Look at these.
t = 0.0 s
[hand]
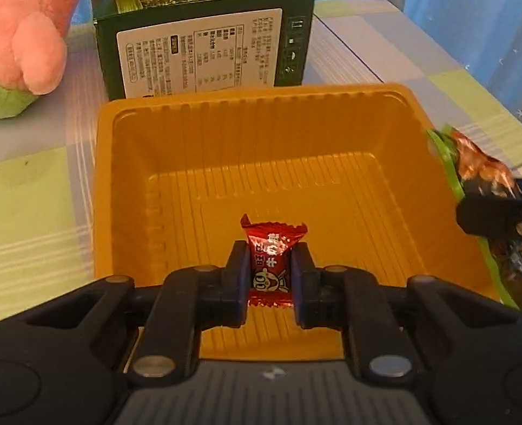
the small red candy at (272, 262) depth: 14.7 centimeters.
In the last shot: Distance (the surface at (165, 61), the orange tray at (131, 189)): 12.0 centimeters.
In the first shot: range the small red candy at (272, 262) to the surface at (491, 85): 103.3 centimeters.
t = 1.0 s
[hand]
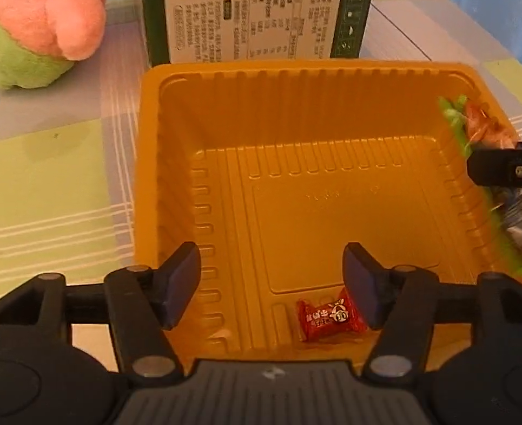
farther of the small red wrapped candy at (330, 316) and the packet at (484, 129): The small red wrapped candy.
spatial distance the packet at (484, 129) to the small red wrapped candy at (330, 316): 13.8 centimeters.
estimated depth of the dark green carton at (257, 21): 30.5 centimeters.
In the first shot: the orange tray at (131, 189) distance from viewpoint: 29.6 centimeters.
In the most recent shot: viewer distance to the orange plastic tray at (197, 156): 30.6 centimeters.
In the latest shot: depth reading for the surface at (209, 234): 27.5 centimeters.
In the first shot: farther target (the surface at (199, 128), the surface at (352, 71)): The surface at (352, 71).
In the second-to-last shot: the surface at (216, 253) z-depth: 30.9 centimeters.
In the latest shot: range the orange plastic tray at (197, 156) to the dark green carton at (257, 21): 12.2 centimeters.
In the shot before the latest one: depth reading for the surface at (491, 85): 91.0 centimeters.
